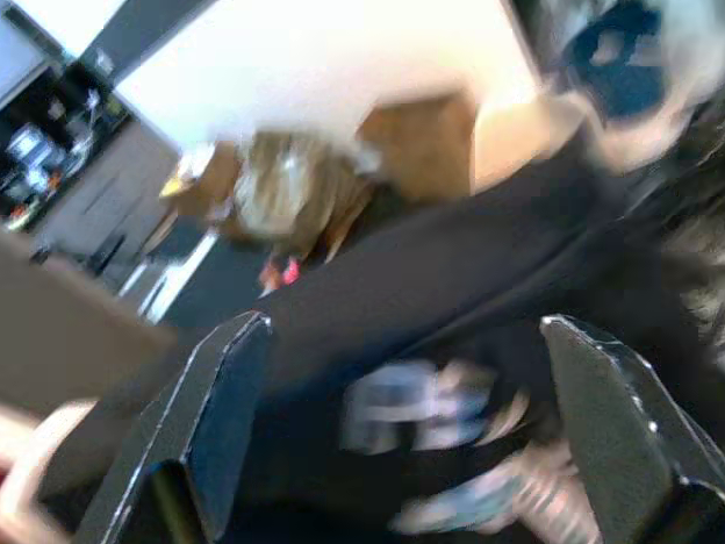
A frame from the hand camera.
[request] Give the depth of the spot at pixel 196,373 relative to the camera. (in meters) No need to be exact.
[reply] 0.08 m
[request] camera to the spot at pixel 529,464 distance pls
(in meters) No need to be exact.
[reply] 0.22 m
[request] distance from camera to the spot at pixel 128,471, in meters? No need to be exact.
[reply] 0.07 m
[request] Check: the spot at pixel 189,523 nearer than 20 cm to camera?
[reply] Yes
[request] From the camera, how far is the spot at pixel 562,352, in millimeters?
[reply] 102 mm
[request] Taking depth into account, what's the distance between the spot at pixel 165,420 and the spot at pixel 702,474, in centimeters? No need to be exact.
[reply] 8 cm
